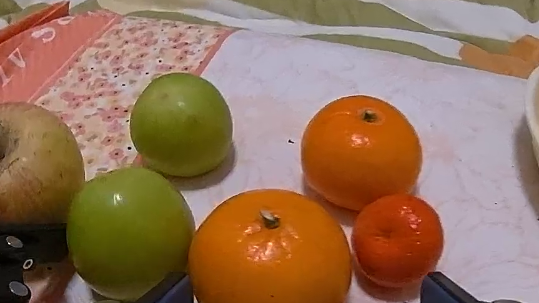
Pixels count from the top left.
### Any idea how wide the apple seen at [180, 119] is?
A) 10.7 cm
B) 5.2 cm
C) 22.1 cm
B)

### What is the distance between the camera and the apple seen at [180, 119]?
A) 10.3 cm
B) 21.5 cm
B)

